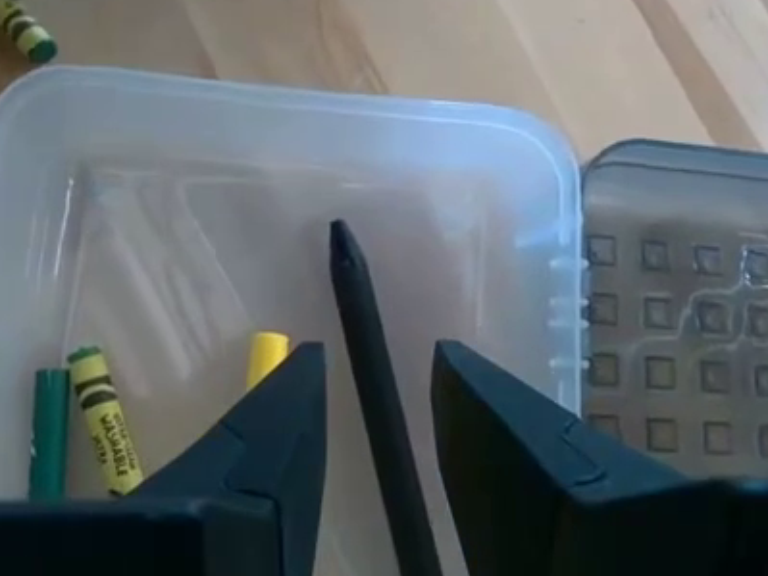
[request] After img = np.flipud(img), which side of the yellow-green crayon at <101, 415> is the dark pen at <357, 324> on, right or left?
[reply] Right.
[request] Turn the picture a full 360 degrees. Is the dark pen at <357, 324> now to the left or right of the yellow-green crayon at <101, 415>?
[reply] Right.
